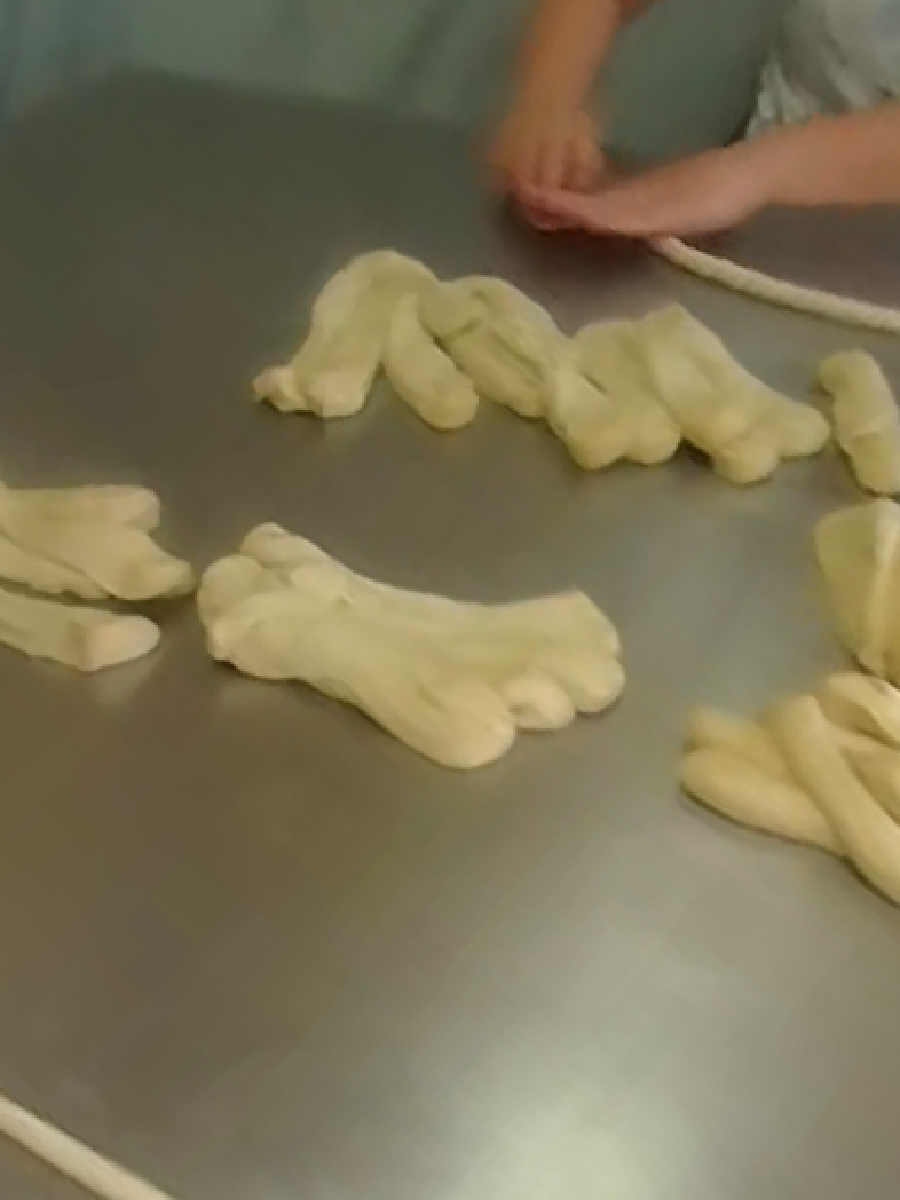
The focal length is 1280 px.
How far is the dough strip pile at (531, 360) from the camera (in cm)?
80.5
